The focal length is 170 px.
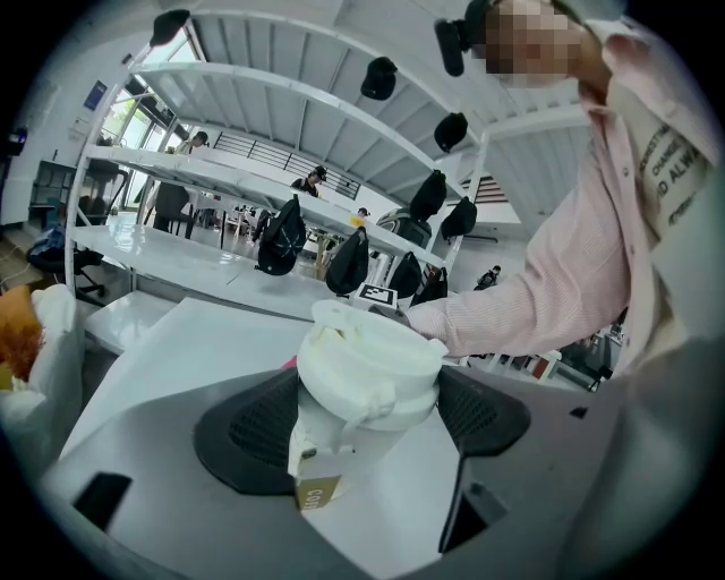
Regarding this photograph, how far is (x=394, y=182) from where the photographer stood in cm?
104.0

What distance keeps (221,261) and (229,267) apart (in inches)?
4.29

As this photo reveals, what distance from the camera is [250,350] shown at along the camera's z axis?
28.0cm

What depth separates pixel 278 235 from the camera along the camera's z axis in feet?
1.615

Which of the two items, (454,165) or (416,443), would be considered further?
(454,165)

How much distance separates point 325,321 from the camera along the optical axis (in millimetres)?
77

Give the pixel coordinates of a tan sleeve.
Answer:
(318, 492)

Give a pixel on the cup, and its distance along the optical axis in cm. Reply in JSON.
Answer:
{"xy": [363, 380], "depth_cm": 6.1}

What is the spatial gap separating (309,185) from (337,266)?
2.163 metres

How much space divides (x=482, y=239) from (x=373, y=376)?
5.322 metres

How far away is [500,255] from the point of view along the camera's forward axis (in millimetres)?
3611

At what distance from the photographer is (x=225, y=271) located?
0.640 m

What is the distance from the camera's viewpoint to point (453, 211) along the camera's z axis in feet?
2.536

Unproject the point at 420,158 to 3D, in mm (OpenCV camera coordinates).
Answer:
(254, -597, 654)

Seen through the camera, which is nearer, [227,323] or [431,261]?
[227,323]

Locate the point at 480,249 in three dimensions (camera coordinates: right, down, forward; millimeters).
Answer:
(3164, -1042, 4116)

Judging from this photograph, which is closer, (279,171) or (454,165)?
(454,165)

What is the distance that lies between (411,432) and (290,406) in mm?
275

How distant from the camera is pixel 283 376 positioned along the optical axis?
0.068 metres
